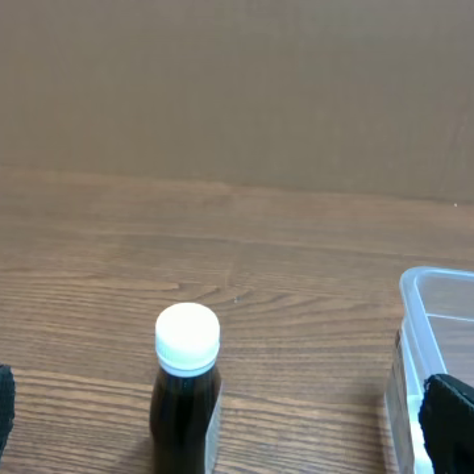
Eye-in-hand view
Find the depth of the dark bottle seen at x=186, y=389. Measure in meters. Answer in JSON.
Answer: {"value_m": 0.187}
Tell me the width of the white ribbed cap seen at x=186, y=323 in the real world. Measure in meters. Answer in JSON.
Answer: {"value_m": 0.028}
What's the depth of the white ribbed cap seen at x=186, y=323 in this frame? Measure in meters. Answer in JSON.
Answer: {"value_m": 0.195}
Taking depth into account, what's the distance between the dark bottle seen at x=186, y=389 and the white ribbed cap seen at x=186, y=323? Measure in meters. Answer in JSON.
Answer: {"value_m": 0.028}
